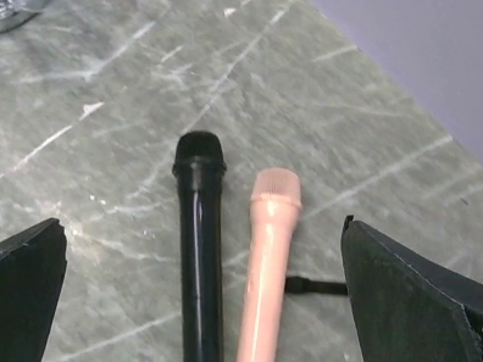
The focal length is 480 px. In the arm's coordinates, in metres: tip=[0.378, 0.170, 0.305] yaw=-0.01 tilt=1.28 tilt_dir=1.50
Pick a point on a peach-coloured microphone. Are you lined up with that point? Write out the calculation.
Peach-coloured microphone: pixel (275, 209)
Where the gripper would land if lowered straight down: (153, 321)
Error right in the image ≈ 0.098 m
Error up in the image ≈ 0.093 m
Image right, in the arm's axes = (cos(yaw), sin(yaw)) = (cos(-0.01), sin(-0.01)) = (1.000, -0.010)
Image up, in the arm's axes = (-sin(yaw), cos(yaw)) = (0.010, 1.000)
Move = error right * image right + error up * image up = 0.098 * (1.000, -0.010) + 0.093 * (0.010, 1.000) = (0.099, 0.092) m
Target = tip + move = (0.378, 0.170) + (0.099, 0.092) = (0.477, 0.262) m
Length of the move = sqrt(0.099^2 + 0.092^2) = 0.135 m
Lined up (within 0.02 m)? 0.135 >= 0.02, so no
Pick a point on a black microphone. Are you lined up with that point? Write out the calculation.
Black microphone: pixel (199, 168)
Where the gripper would land if lowered straight down: (153, 321)
Error right in the image ≈ 0.031 m
Error up in the image ≈ 0.124 m
Image right, in the arm's axes = (cos(yaw), sin(yaw)) = (cos(-0.01), sin(-0.01)) = (1.000, -0.010)
Image up, in the arm's axes = (-sin(yaw), cos(yaw)) = (0.010, 1.000)
Move = error right * image right + error up * image up = 0.031 * (1.000, -0.010) + 0.124 * (0.010, 1.000) = (0.032, 0.124) m
Target = tip + move = (0.378, 0.170) + (0.032, 0.124) = (0.410, 0.294) m
Length of the move = sqrt(0.032^2 + 0.124^2) = 0.128 m
Lined up (within 0.02 m)? 0.128 >= 0.02, so no
